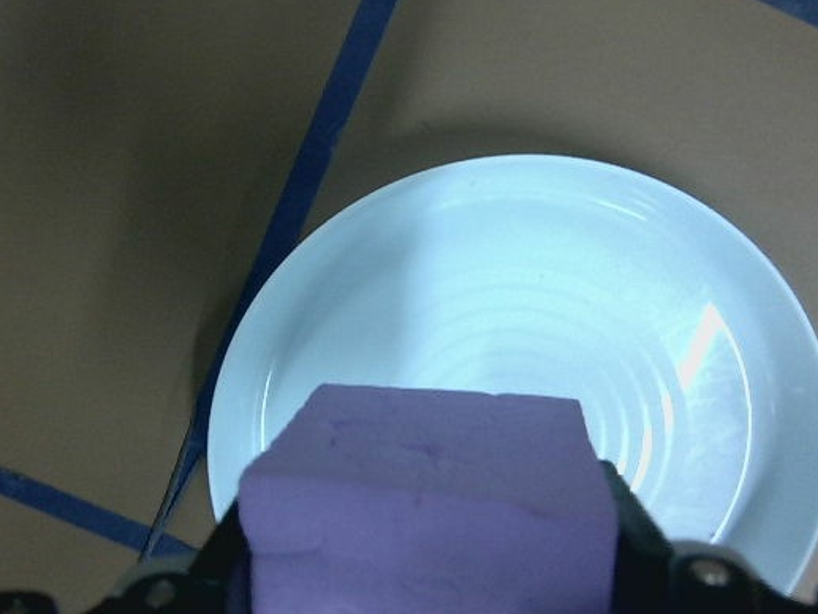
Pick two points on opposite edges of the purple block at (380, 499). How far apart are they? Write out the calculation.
Physical size ~ 6.0 cm
Edge pixels: (239, 499), (611, 499)
Size in pixels = 611 - 239 = 372 px
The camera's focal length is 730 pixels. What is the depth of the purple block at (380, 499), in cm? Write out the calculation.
Depth = focal length * physical size / size in pixels = 730 * 6.0 / 372 = 11.8 cm
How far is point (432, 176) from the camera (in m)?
0.22
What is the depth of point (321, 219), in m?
0.23
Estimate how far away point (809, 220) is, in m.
0.23
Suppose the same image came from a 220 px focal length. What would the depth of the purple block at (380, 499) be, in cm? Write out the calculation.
Depth = focal length * physical size / size in pixels = 220 * 6.0 / 372 = 3.5 cm
